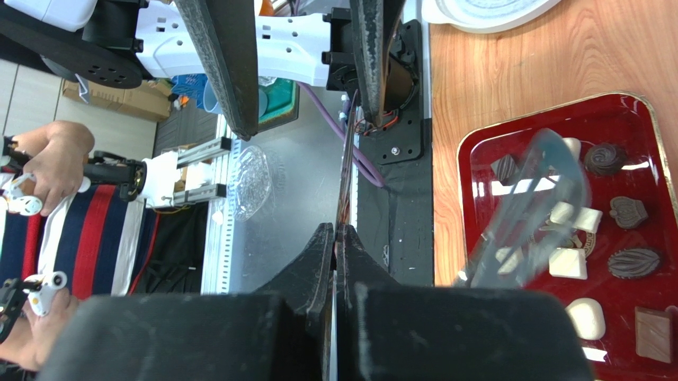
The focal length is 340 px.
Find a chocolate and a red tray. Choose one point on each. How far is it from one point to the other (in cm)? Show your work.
Chocolate: at (653, 323), depth: about 25.7 cm
Red tray: at (608, 118), depth: about 30.7 cm
Gap across the image: about 16.6 cm
Depth gap = 30.7 - 25.7 = 5.0 cm
Total distance = sqrt(gap across the image^2 + depth gap^2) = sqrt(16.6^2 + 5.0^2) = 17.3 cm
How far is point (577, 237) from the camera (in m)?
0.308
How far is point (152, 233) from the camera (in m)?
0.989
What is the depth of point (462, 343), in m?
0.030
